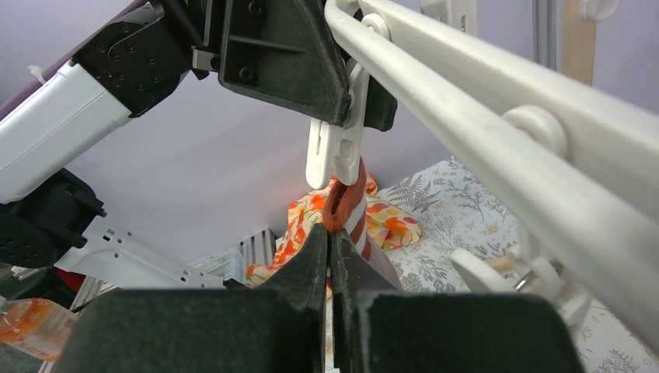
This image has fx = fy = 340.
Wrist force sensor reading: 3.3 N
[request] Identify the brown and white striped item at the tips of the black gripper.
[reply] It is a striped piece of fabric that looks like a sock.
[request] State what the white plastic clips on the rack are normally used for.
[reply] Hanging laundry to dry
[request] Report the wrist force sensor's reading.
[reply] 3.3 N
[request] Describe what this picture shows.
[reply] A black gripper reaches up to a striped, sock-like cloth at a white clip on a hanging rack, with a black and white robot arm on the left and an orange and yellow cloth on a patterned surface behind.
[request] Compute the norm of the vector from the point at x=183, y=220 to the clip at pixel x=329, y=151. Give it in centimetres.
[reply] Estimated: 72.5 cm.
